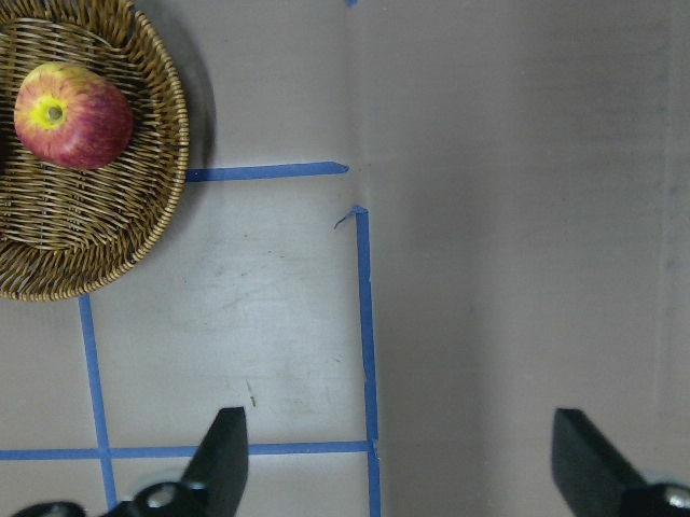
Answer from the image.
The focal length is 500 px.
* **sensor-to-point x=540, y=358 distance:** 0.411 meters
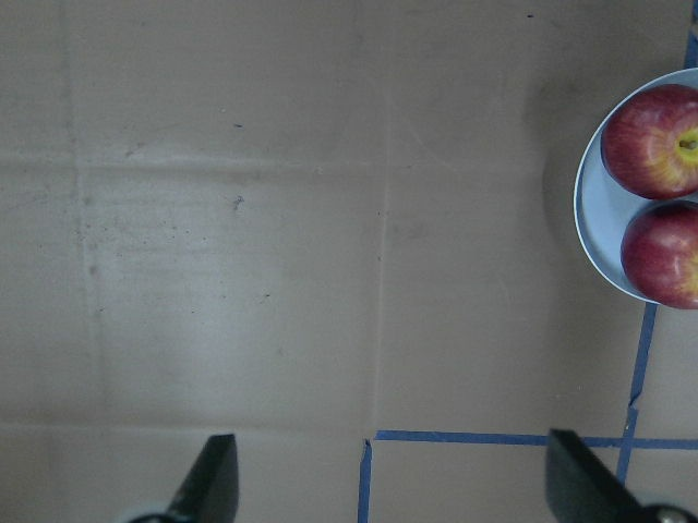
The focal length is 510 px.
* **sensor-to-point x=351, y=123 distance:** 0.403 meters
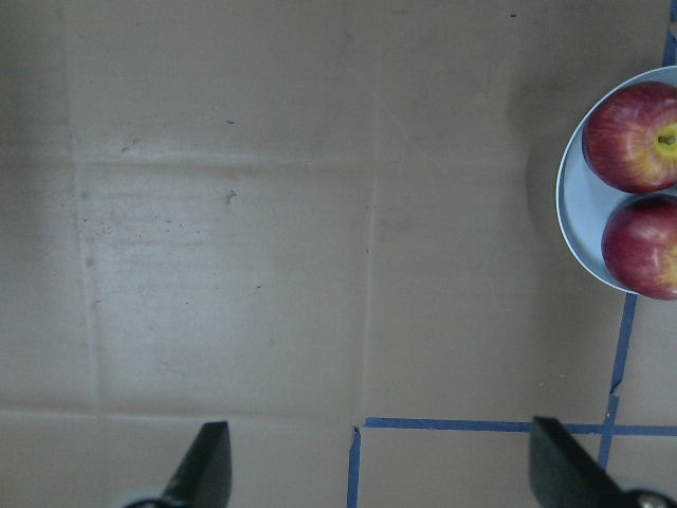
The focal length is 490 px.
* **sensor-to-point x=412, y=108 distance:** 0.401 meters
